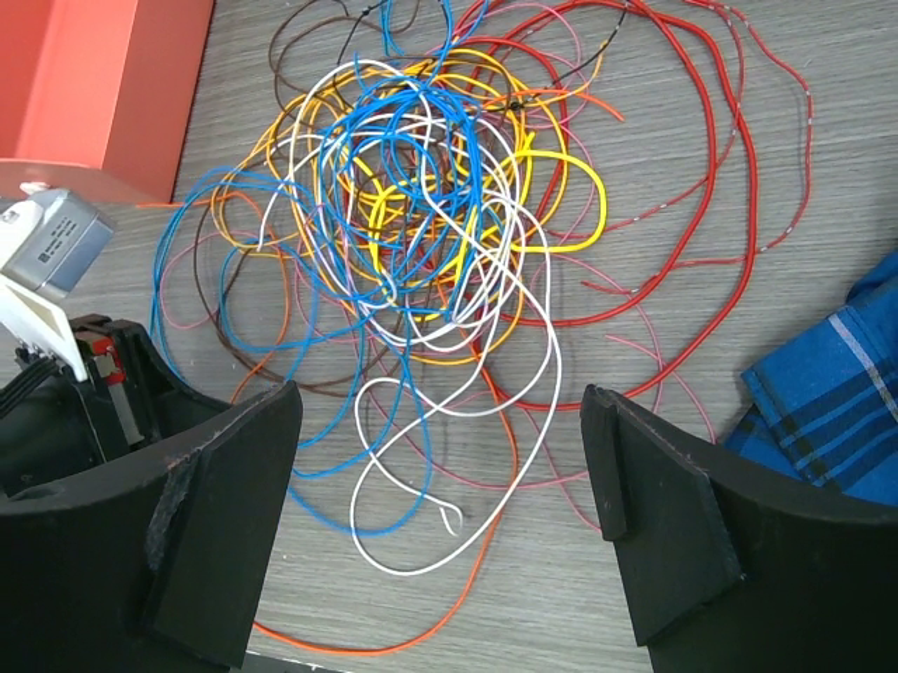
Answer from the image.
- forward gap from fingertips along the approach axis to the blue checked cloth at (821, 419): 3.9 cm
- lateral move to align with the blue checked cloth at (821, 419): right 15.9 cm
